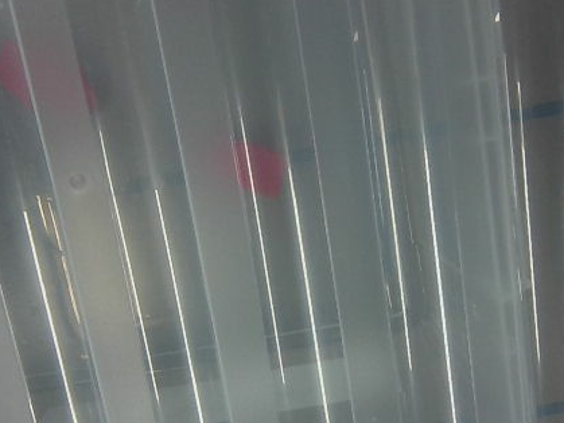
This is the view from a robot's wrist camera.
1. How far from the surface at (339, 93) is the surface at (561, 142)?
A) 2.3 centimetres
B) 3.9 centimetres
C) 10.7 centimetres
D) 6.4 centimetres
C) 10.7 centimetres
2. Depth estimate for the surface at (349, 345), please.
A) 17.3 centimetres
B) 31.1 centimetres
B) 31.1 centimetres
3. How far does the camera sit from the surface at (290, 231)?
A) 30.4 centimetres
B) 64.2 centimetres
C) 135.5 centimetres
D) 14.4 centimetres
A) 30.4 centimetres
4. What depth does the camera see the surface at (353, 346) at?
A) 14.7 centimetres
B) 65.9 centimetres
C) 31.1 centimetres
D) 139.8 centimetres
C) 31.1 centimetres
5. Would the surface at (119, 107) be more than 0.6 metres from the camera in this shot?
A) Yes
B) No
B) No
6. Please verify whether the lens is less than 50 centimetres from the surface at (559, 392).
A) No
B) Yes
B) Yes
